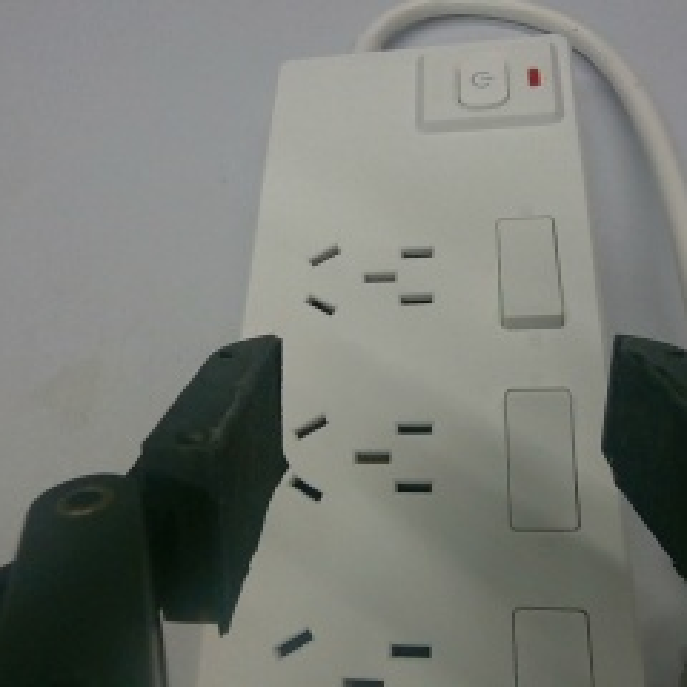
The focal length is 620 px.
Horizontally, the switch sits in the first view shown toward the right.
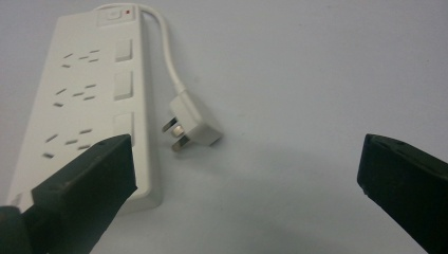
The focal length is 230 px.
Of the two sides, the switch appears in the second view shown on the left.
